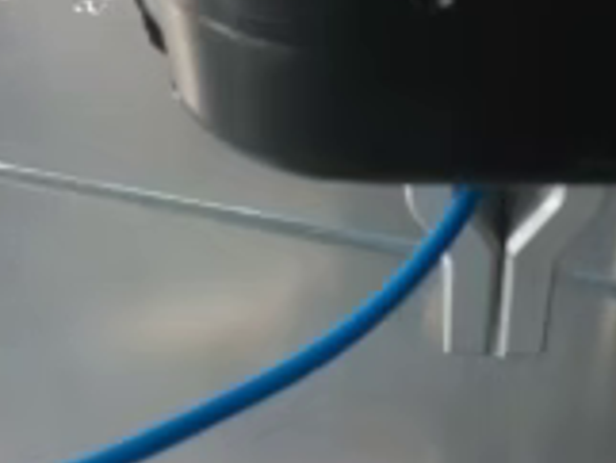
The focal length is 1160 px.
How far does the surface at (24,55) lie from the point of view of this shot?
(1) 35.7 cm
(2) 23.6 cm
(2)
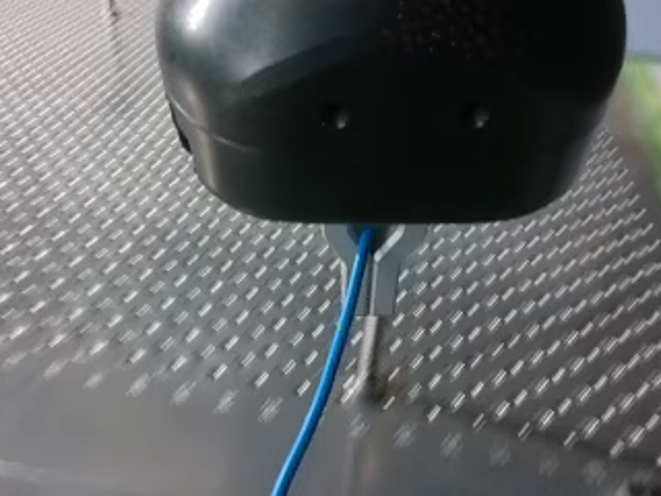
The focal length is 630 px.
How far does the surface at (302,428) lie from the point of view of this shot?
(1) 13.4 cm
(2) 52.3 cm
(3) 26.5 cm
(3)
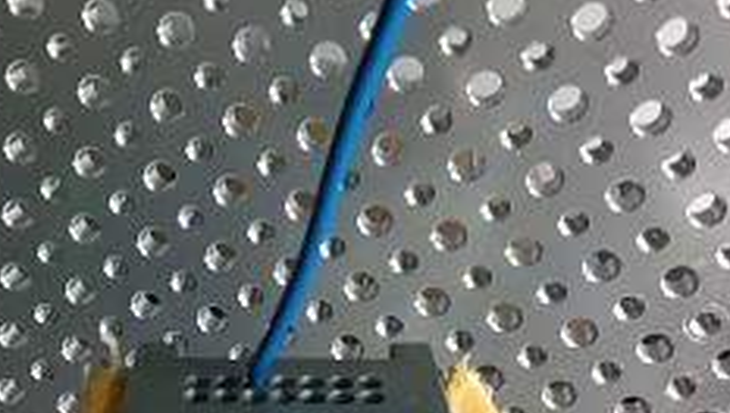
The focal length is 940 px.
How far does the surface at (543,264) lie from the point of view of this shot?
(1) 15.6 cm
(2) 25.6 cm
(2)
